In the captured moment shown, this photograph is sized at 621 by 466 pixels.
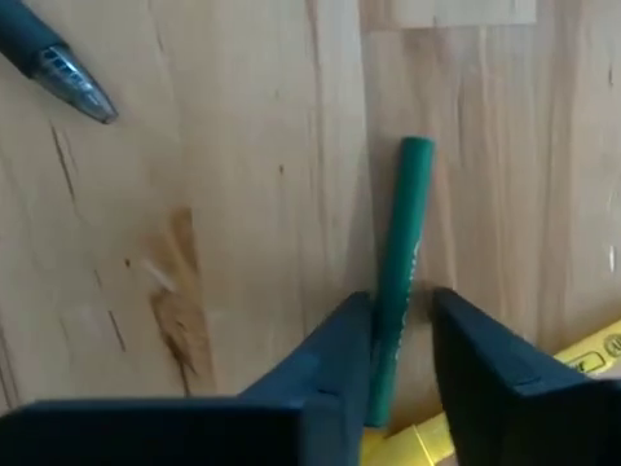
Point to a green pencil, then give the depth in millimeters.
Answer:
(408, 206), 95 millimeters

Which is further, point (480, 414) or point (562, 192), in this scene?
point (562, 192)

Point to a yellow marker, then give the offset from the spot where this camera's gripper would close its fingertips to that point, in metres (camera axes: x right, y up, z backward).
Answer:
(608, 348), offset (0.054, -0.011, 0.008)

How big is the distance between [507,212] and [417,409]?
0.055 m

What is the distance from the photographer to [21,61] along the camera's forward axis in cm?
9.1

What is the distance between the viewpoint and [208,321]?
0.337 feet

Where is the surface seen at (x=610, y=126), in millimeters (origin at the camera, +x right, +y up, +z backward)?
(73, 26, -94)

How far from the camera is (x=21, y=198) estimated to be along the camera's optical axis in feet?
0.327

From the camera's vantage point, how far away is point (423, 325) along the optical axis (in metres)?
0.102

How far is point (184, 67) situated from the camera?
0.312 feet

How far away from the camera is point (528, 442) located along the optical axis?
51 millimetres

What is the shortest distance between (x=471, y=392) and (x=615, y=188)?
0.067 metres

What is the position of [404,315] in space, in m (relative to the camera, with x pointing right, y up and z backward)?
(0.023, -0.020, -0.099)

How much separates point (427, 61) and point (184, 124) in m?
0.057

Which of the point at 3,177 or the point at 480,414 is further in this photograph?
the point at 3,177

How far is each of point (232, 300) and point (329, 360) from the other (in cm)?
4.1

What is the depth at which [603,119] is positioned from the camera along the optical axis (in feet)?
0.308

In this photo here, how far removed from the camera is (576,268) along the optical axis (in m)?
0.099
